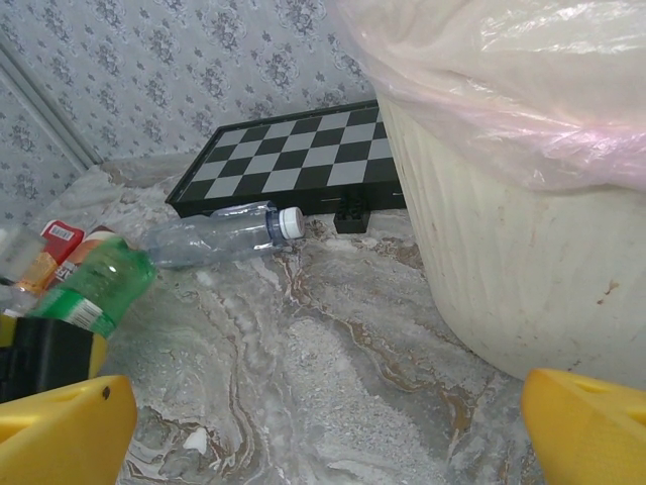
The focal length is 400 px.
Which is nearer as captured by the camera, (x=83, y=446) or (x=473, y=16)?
(x=83, y=446)

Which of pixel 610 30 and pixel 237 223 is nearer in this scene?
pixel 610 30

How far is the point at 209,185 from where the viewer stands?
0.497 metres

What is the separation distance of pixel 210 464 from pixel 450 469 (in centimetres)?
17.1

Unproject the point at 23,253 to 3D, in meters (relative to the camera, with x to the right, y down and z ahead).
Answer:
(-0.225, 0.008, 0.292)

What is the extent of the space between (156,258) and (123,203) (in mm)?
229

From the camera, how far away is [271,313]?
0.374m

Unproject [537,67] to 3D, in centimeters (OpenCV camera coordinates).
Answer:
(5.9, -4.9, 10.8)

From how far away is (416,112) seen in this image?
0.155 meters

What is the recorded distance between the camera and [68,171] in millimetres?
782

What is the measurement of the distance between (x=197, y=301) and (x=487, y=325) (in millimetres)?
290

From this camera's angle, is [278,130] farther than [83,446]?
Yes

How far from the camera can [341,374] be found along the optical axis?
1.017 feet

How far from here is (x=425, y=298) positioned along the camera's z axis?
337 mm

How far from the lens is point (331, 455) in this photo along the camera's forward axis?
0.884 feet

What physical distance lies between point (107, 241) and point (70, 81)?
0.455 m

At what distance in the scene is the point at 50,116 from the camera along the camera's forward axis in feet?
2.411
